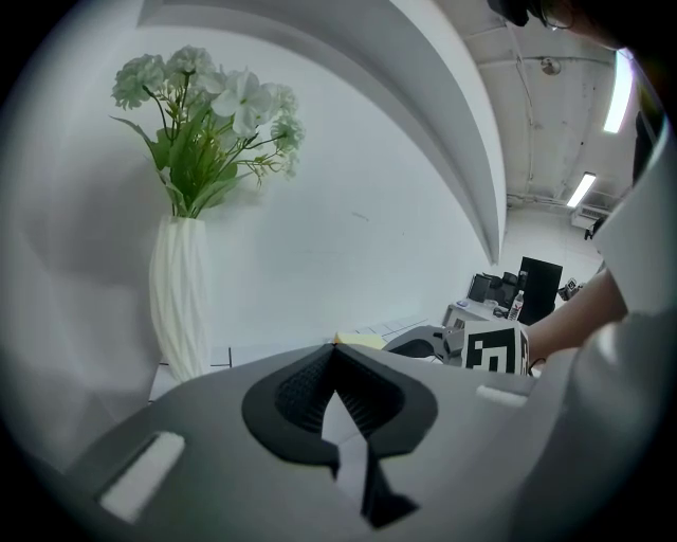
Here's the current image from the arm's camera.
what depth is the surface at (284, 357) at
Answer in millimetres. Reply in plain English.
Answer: It's roughly 86 millimetres from the lens.
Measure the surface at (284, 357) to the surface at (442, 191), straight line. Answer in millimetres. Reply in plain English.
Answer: 672 millimetres or so.
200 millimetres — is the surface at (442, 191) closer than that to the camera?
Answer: nope
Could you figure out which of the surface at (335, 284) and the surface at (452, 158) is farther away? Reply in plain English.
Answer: The surface at (452, 158).
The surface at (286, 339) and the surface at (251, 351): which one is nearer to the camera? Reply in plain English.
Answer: It's the surface at (251, 351).
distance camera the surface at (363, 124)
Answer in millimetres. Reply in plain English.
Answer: Roughly 257 millimetres from the viewpoint.
